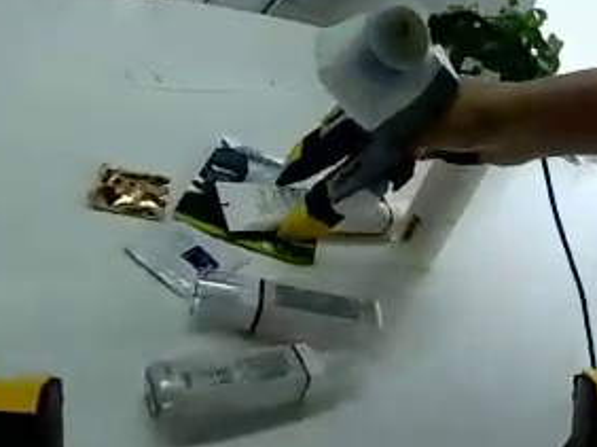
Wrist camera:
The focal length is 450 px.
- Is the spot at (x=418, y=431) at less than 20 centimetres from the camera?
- no
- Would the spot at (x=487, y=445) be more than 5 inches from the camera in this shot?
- yes
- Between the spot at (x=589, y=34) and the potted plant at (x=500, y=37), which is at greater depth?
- the spot at (x=589, y=34)
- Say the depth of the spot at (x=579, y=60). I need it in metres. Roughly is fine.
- around 2.08 metres
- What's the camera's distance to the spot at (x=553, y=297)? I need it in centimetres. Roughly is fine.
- around 43 centimetres
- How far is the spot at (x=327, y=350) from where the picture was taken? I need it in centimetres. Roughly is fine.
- around 26 centimetres
